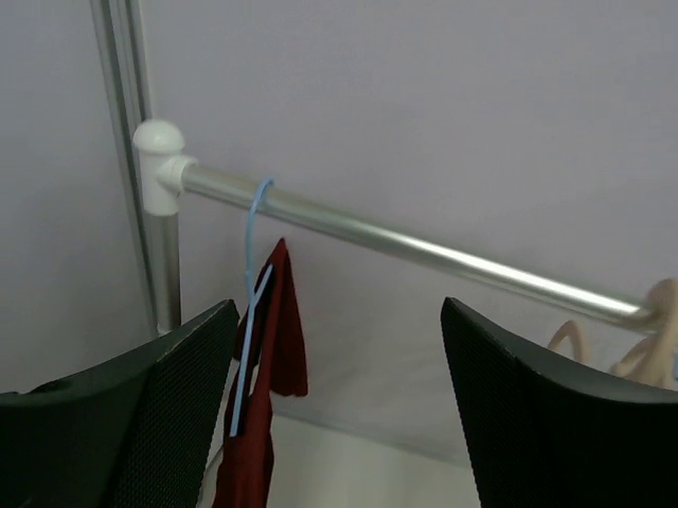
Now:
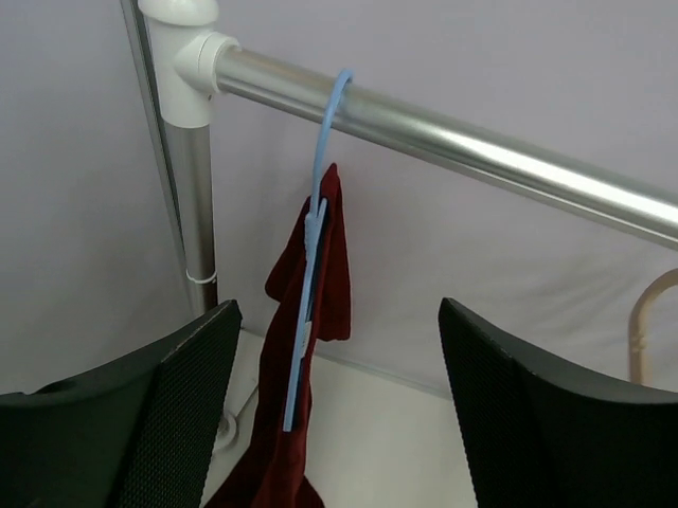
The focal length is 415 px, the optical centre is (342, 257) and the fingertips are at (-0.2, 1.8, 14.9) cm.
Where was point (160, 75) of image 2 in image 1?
[144, 183]
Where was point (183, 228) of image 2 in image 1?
[156, 291]
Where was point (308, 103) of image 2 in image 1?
[246, 199]
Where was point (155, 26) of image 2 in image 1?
[142, 155]
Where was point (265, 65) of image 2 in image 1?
[214, 175]
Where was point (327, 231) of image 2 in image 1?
[273, 291]
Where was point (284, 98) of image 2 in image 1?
[229, 196]
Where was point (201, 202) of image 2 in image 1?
[171, 270]
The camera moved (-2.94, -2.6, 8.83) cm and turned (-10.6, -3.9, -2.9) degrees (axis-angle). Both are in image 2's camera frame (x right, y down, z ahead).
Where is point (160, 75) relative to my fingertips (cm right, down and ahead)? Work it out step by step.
Match in image 1: (144, 183)
Lens distortion: small
Corrected for the turn = (144, 183) rotated by (10.6, 3.9, 2.9) degrees = (174, 94)
Disparity in y = 94 - 75 = 19 px
Pixels from centre = 94 - 257 = -163 px
Depth = (focal length * move down - pixels from centre * move ahead) / disparity = (415 * (-2.6) - (-163) * 8.83) / 19 = (-1079 - (-1439.29)) / 19 = 360.29 / 19 = 19.0 cm
Right of the camera ≈ -8.4 cm
Down from the camera ≈ -8.4 cm
From the fingertips = (right, down, depth) - fingertips = (-8.4, -8.4, 19.0) - (-0.2, 1.8, 14.9) = (-8.2, -10.2, 4.1) cm
Between the fingers? no
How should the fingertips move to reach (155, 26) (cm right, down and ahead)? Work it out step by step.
Match in image 1: (142, 155)
Lens distortion: small
Corrected for the turn = (142, 155) rotated by (10.6, 3.9, 2.9) degrees = (171, 63)
Disparity in y = 63 - 26 = 37 px
Pixels from centre = 63 - 257 = -194 px
Depth = (focal length * move down - pixels from centre * move ahead) / disparity = (415 * (-2.6) - (-194) * 8.83) / 37 = (-1079 - (-1713.02)) / 37 = 634.02 / 37 = 17.1 cm
Right of the camera ≈ -7.8 cm
Down from the camera ≈ -9.7 cm
From the fingertips = (right, down, depth) - fingertips = (-7.8, -9.7, 17.1) - (-0.2, 1.8, 14.9) = (-7.6, -11.5, 2.2) cm
Between the fingers? no
